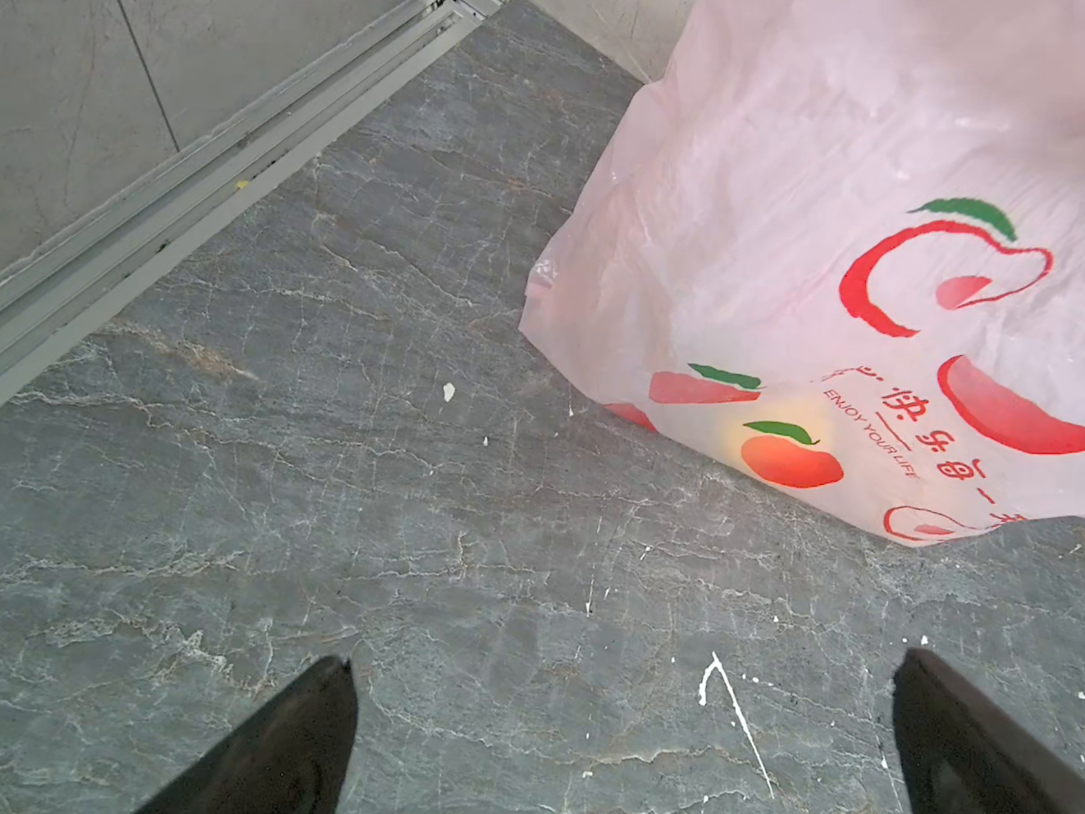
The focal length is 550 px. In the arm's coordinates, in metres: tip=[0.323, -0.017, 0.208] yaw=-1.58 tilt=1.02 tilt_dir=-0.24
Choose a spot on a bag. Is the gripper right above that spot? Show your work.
Bag: at (904, 270)
Going straight down, the gripper lands at: (471, 709)
Error right in the picture ~ 0.089 m
Error up in the picture ~ 0.105 m
Picture right, in the arm's axes = (cos(yaw), sin(yaw)) = (cos(-1.58), sin(-1.58)) = (-0.009, -1.000)
Picture up, in the arm's axes = (-sin(yaw), cos(yaw)) = (1.000, -0.009)
Move = error right * picture right + error up * picture up = 0.089 * (-0.009, -1.000) + 0.105 * (1.000, -0.009) = (0.104, -0.090) m
Goal = tip + move = (0.323, -0.017) + (0.104, -0.090) = (0.427, -0.107) m
Distance to move = sqrt(0.104**2 + (-0.090)**2) = 0.138 m
Lined up (within 0.02 m)? 0.138 >= 0.02, so no
